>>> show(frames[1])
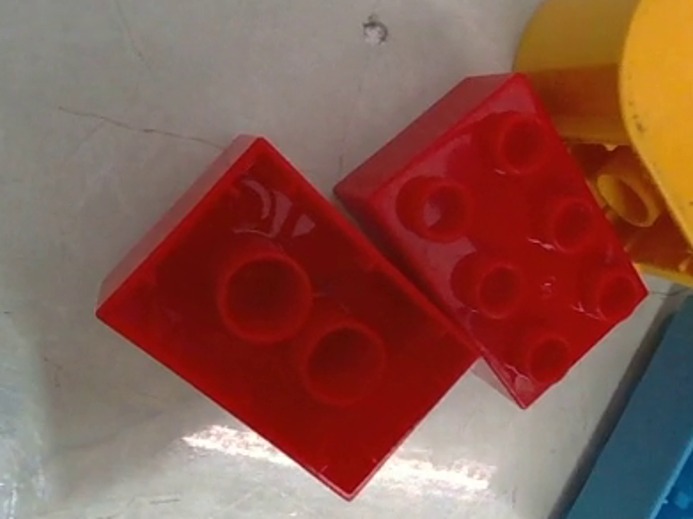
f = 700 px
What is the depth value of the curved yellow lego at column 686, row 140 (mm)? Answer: 102 millimeters
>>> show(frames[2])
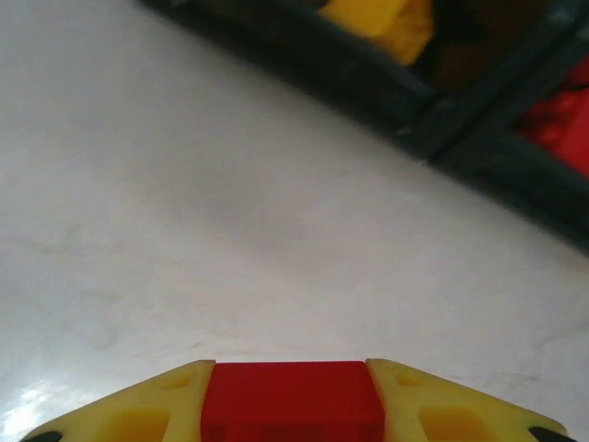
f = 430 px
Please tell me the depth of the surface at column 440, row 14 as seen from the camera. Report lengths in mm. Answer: 176 millimeters
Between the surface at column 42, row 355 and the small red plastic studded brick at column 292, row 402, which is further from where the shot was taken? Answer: The surface at column 42, row 355
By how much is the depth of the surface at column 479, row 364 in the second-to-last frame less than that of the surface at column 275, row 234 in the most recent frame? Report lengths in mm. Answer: 61 millimeters
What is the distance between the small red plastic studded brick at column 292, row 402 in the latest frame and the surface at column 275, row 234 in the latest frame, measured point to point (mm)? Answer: 114 millimeters
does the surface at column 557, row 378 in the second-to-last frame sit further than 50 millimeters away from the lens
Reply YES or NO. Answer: YES
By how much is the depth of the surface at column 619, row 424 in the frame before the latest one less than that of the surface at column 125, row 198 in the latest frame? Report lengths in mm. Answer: 26 millimeters
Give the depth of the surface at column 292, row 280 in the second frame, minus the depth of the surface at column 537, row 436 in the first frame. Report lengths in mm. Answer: 41 millimeters
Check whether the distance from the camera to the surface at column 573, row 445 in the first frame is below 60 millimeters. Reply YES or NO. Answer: NO
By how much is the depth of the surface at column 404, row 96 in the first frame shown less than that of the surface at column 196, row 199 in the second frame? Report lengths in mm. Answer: 52 millimeters
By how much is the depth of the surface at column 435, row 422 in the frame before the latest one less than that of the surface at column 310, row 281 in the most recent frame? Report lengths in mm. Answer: 51 millimeters
